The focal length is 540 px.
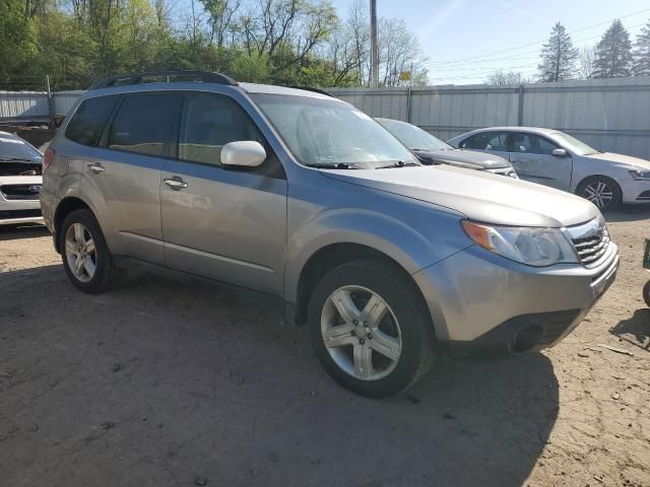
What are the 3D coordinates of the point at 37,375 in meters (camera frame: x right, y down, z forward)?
(-1.80, 0.83, 3.38)

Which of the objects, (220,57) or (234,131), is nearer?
(234,131)

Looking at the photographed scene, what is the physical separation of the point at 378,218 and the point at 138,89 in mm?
2678

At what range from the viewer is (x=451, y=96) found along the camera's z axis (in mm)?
16312

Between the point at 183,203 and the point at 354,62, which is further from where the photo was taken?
the point at 354,62

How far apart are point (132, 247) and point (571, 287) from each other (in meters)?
3.29

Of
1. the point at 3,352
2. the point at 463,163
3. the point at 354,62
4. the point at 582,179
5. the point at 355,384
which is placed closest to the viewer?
the point at 355,384

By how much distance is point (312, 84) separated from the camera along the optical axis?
129 ft

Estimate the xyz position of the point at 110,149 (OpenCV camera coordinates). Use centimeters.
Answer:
(-181, -79, 455)

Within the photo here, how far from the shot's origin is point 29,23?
38.5m

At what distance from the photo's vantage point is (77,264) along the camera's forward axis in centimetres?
496

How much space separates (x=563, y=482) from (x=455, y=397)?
2.71ft

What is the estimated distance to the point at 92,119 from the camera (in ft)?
15.9

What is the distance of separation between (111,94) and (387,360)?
3420 millimetres

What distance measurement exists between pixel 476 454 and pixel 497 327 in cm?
63

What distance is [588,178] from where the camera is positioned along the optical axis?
9.93 meters

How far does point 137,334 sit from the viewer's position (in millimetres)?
4055

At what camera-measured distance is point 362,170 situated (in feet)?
11.3

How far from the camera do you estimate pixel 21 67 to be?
38.5 m

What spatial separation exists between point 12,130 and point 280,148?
52.9 feet

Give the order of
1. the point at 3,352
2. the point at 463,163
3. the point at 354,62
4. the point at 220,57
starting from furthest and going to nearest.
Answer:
the point at 354,62 > the point at 220,57 > the point at 463,163 > the point at 3,352

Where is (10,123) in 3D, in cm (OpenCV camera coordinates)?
(-1345, -515, 2309)

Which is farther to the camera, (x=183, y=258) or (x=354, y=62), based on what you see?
(x=354, y=62)
